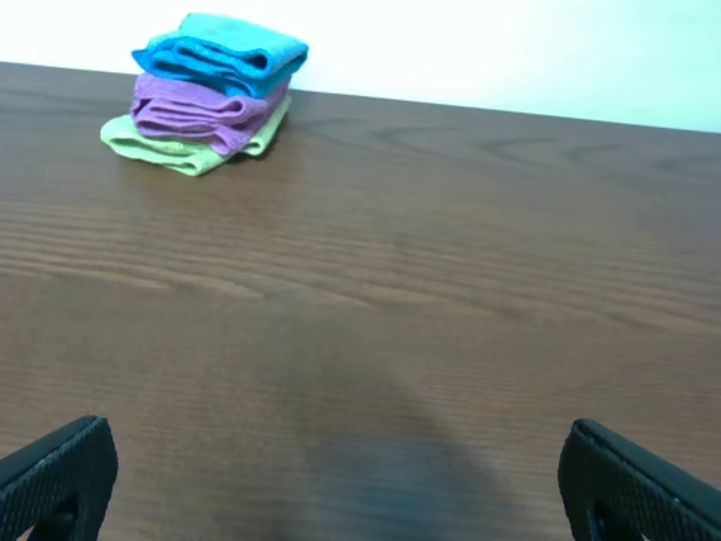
Looking at this photo, what's the depth of the spot at pixel (x=254, y=398)?
Answer: 0.263 metres
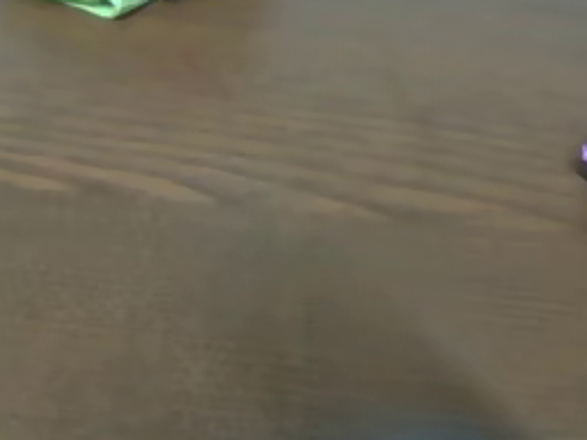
Looking at this photo, what's the depth of the spot at pixel (x=434, y=402)?
Answer: 0.266 metres
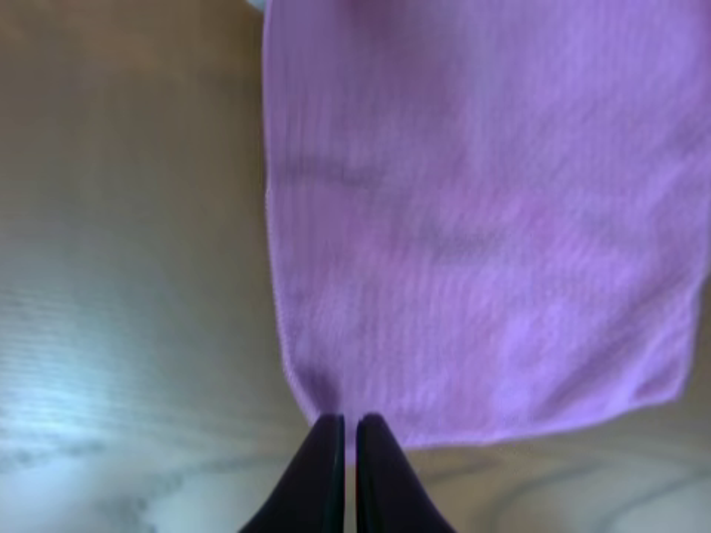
Looking at this photo, what's the depth of the spot at pixel (x=467, y=267)?
Answer: 0.282 metres
